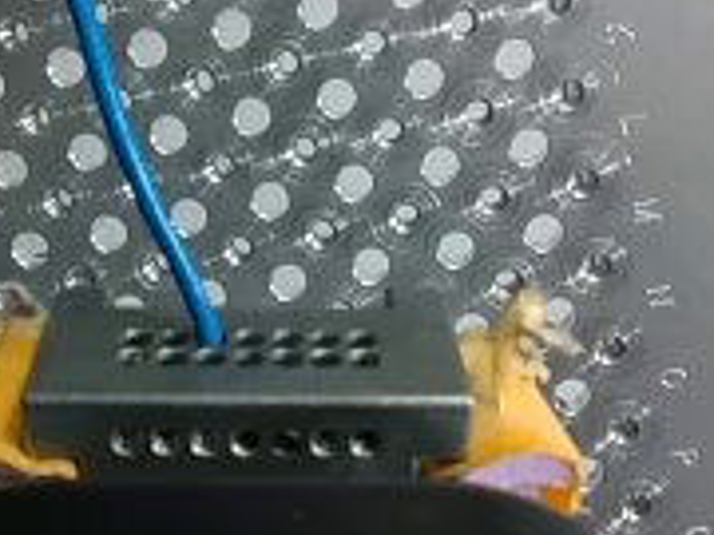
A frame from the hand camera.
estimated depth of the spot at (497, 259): 27.9 cm.
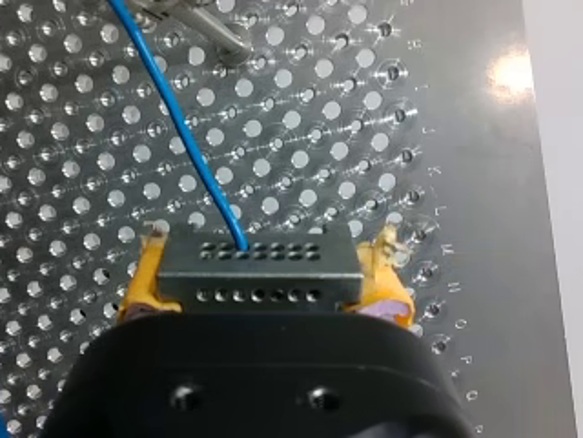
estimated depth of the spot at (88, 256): 29.4 cm.
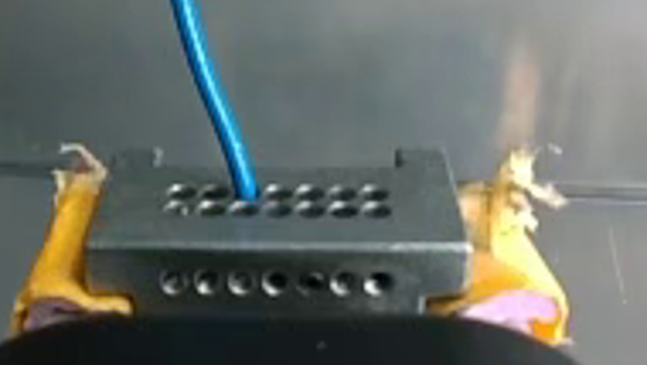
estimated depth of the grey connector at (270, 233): 11.6 cm.
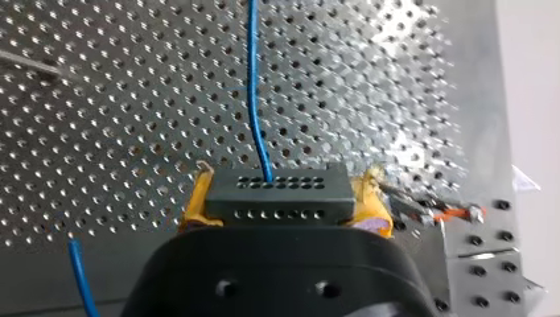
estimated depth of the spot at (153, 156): 37.1 cm.
